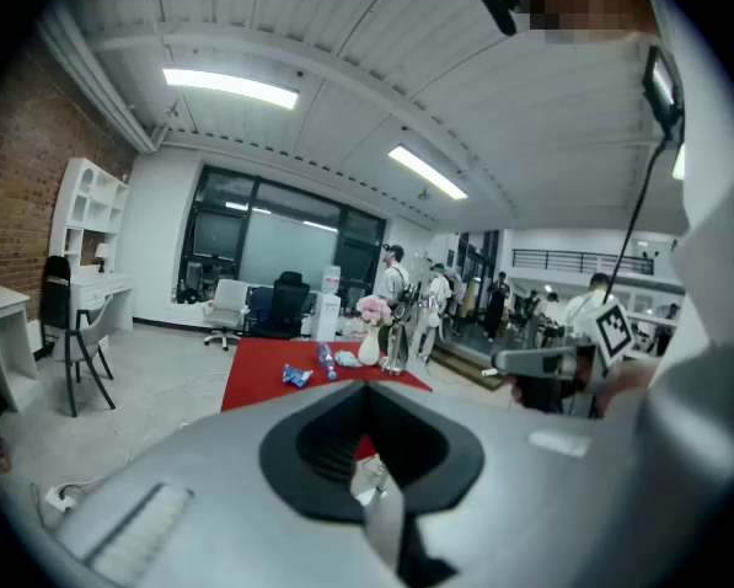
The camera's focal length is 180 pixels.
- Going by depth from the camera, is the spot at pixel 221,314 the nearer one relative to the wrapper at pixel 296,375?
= nope
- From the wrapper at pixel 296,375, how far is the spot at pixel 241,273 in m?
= 2.83
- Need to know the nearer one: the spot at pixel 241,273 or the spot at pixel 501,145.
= spot at pixel 501,145
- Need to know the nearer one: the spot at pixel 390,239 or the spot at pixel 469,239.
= spot at pixel 390,239
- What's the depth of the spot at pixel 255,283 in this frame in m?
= 2.85
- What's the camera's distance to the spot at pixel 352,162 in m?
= 2.48
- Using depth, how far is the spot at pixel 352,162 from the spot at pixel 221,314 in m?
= 2.91
